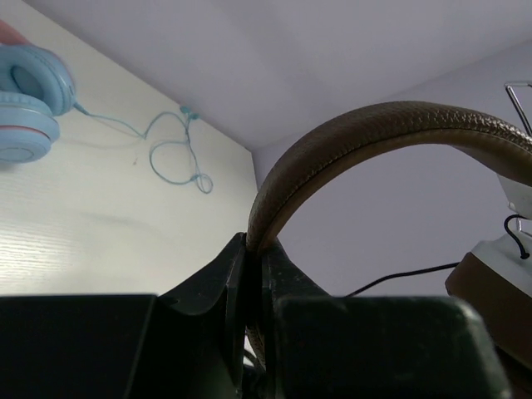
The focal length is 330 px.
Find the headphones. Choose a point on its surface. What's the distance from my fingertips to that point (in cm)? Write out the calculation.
Where the fingertips would meet: pixel (255, 239), depth: about 14.9 cm
Headphones: pixel (37, 87), depth: about 37.5 cm
Ahead = object depth - fingertip depth = 37.5 - 14.9 = 22.6 cm
Right of the fingertips: about -26.3 cm
Down from the fingertips: about -15.2 cm
Distance = sqrt(ahead^2 + right^2 + down^2) = sqrt(22.6^2 + (-26.3)^2 + (-15.2)^2) = 37.9 cm
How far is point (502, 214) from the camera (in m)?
0.68
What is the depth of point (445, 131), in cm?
10.8
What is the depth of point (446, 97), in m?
0.78
